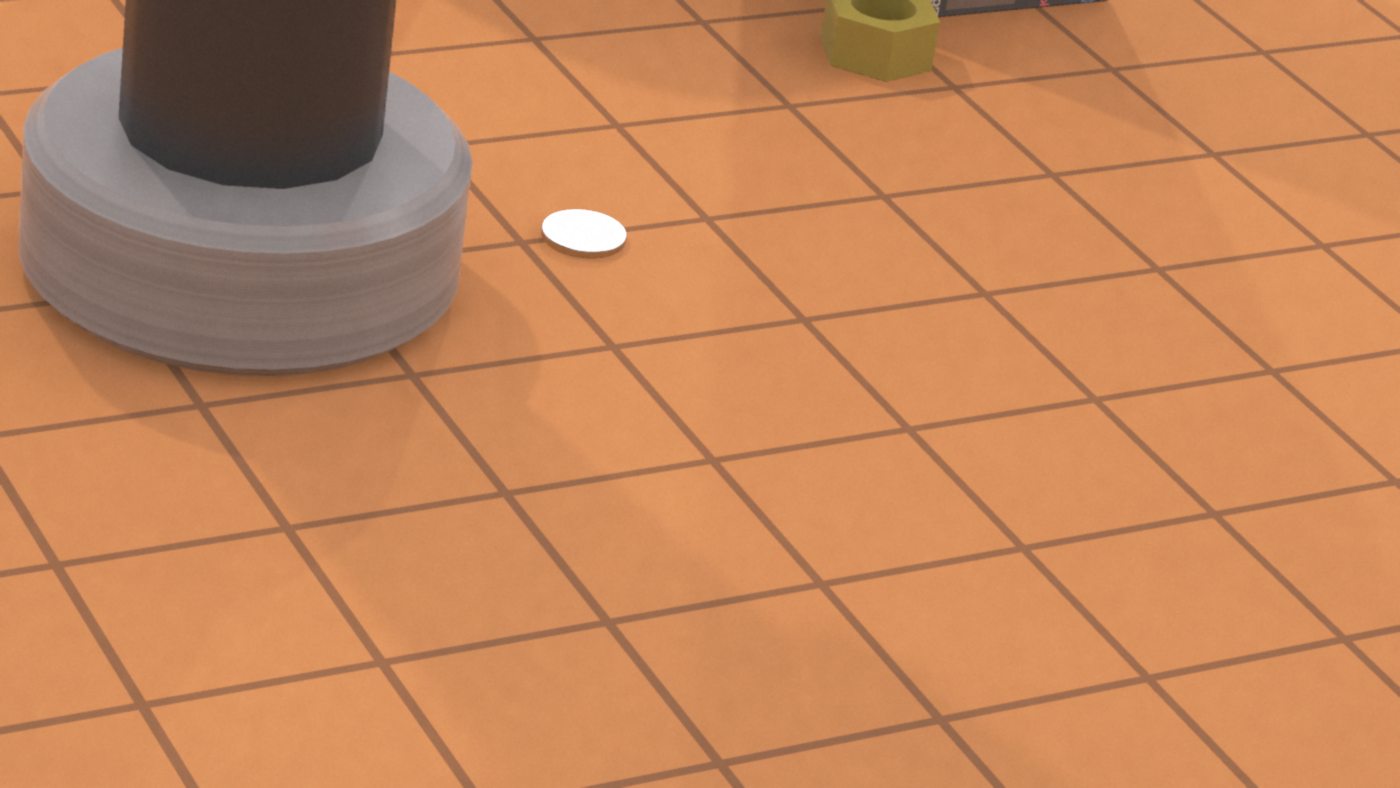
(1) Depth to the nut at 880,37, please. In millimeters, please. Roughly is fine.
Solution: 943
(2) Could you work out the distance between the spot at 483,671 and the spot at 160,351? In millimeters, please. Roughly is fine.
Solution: 117
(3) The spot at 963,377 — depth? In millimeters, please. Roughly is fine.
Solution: 828
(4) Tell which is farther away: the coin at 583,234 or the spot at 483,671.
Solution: coin at 583,234
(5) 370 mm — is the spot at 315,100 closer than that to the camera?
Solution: no
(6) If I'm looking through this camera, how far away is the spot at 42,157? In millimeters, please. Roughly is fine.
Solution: 790
